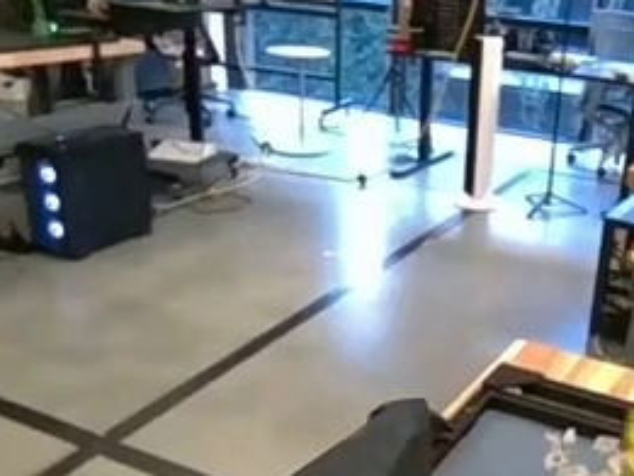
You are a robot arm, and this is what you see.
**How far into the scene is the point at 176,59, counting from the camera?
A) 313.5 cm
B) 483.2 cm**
B)

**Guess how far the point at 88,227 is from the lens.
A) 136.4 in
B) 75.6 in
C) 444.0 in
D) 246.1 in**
A)

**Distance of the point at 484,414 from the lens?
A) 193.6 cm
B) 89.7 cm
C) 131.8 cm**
B)

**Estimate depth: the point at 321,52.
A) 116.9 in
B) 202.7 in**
B)

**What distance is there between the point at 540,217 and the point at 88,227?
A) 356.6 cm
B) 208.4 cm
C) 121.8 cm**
B)

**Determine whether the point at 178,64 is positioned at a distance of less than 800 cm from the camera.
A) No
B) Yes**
B)

